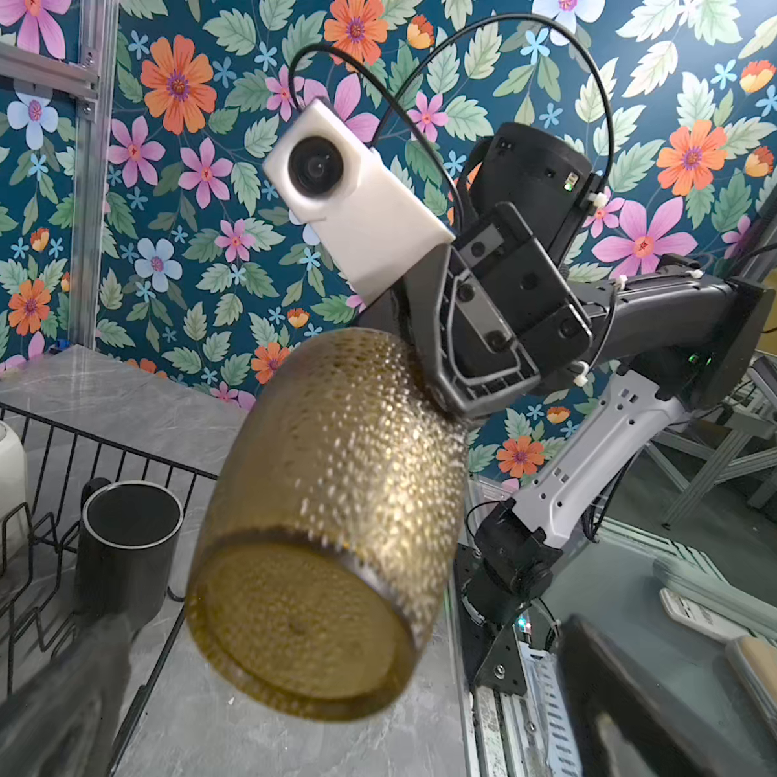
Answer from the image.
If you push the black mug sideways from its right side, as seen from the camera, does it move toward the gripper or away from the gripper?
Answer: away from the gripper
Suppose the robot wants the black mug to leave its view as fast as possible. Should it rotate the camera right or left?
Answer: right
